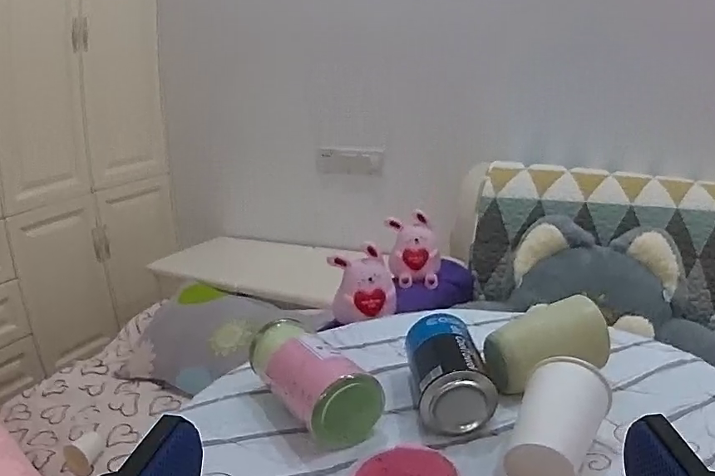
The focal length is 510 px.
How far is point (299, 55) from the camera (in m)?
1.592
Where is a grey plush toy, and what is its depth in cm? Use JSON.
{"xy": [630, 277], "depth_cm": 98.8}
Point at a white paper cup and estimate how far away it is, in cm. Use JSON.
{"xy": [566, 401], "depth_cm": 35.2}
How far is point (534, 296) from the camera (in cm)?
106.4
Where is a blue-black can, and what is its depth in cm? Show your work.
Pixel: (455, 394)
Endpoints: (413, 389), (481, 358)
Size in pixels = √((481 − 413)² + (389 − 358)²) = 75 px
True size ≈ 6.2 cm
Distance = focal length × true size / size in pixels = 510 × 6.2 / 75 = 42.2 cm
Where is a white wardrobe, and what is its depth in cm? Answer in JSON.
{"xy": [35, 154], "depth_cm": 147.8}
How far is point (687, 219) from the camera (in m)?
1.058
